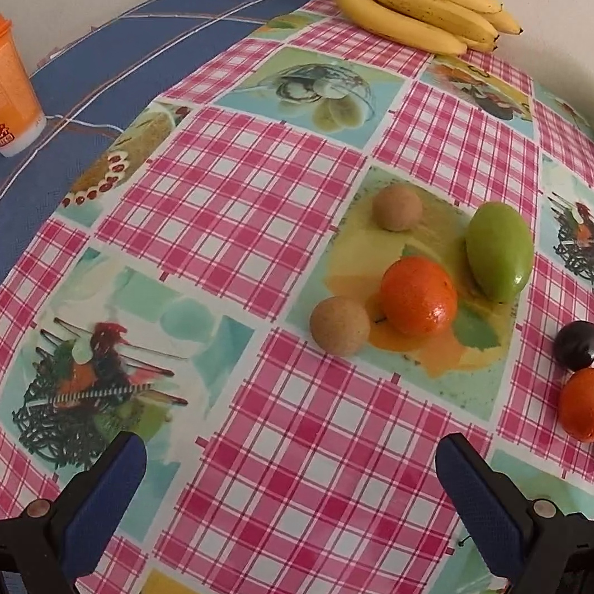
How wide does the small round tan fruit near (338, 320) measure (inches)? Digits only. 1.0
Could you work out the distance between the small round tan fruit near (338, 320) and the orange tomato-like fruit near (419, 297) (inches)? Digits only. 1.4
